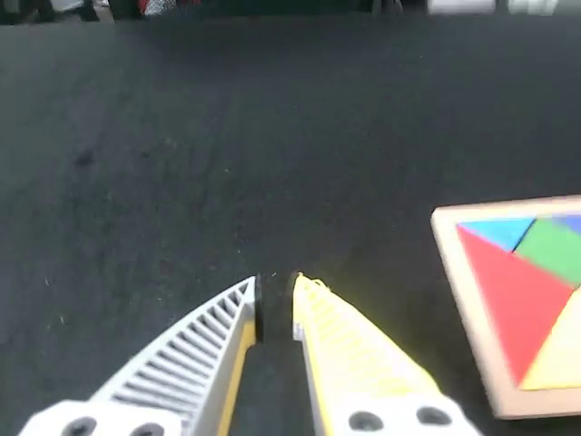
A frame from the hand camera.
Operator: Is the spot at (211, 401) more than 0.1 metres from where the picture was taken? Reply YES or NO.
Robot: NO
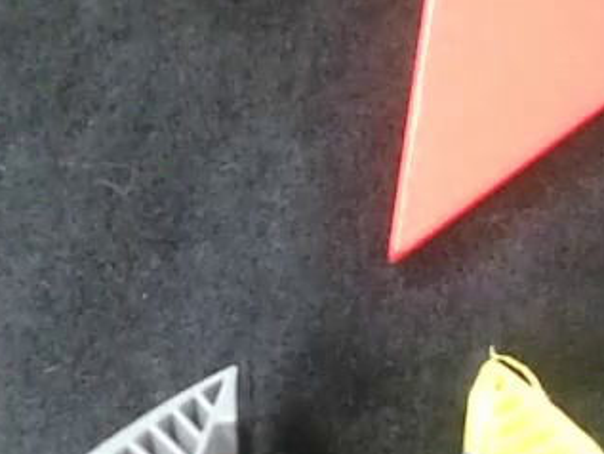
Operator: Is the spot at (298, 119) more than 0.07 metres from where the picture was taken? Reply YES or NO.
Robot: YES
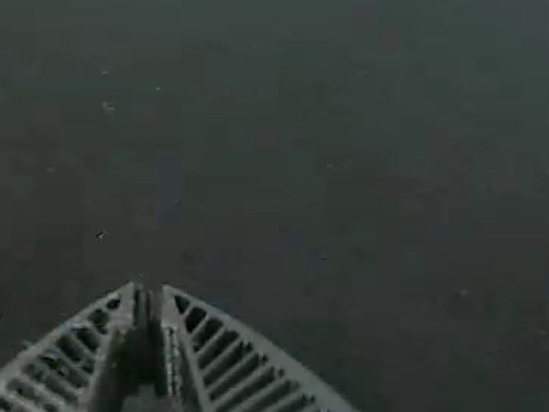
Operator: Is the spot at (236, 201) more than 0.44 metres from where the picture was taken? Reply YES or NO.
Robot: NO
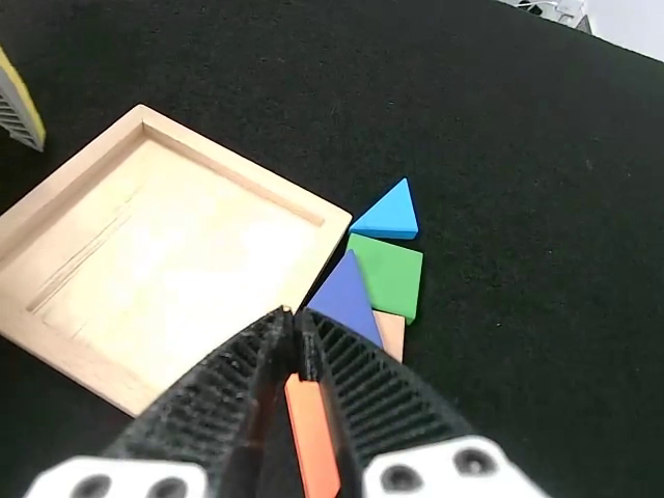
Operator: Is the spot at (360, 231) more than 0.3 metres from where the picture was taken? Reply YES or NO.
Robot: NO
